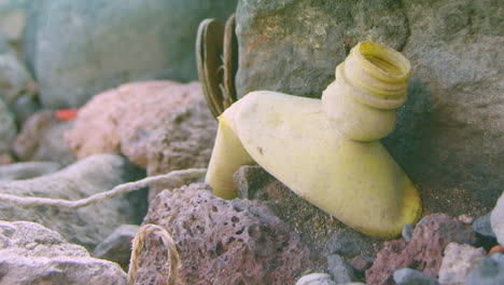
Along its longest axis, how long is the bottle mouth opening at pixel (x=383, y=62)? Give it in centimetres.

About 3.8 cm.

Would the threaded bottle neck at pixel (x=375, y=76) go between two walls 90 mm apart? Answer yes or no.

Yes.

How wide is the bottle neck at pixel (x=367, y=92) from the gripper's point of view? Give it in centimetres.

About 4.3 cm.

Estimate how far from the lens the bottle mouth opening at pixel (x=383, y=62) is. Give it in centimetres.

About 54.6 cm.

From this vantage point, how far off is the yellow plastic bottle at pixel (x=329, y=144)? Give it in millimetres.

About 558 mm.

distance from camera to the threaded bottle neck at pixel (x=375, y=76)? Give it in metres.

About 0.519 m.

